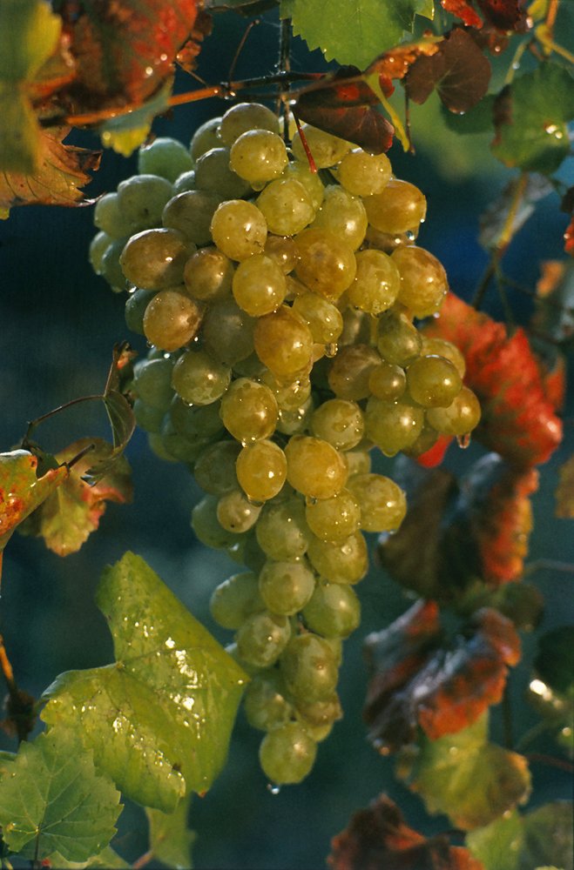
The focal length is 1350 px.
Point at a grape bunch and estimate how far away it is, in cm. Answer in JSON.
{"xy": [284, 380], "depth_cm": 34.4}
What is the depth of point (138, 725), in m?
0.361
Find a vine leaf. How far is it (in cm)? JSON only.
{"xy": [151, 692], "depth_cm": 36.8}
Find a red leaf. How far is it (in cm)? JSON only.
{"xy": [503, 384], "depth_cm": 44.4}
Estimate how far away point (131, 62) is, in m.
0.295
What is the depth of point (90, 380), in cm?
52.6
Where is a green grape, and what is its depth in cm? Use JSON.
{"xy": [156, 258], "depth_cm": 34.3}
